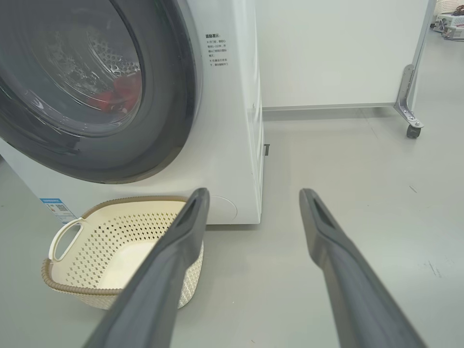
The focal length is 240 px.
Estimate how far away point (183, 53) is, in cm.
30.1
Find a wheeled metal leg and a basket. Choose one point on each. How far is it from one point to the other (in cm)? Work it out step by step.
Wheeled metal leg: at (415, 124), depth ≈ 82.3 cm
Basket: at (125, 224), depth ≈ 56.7 cm
Gap across the image ≈ 93.4 cm
Depth gap = 82.3 − 56.7 = 25.6 cm
Distance = √(gap across the image² + depth gap²) = √(93.4² + 25.6²) = 96.8 cm
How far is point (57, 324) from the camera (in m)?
0.466
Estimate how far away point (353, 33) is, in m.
0.786
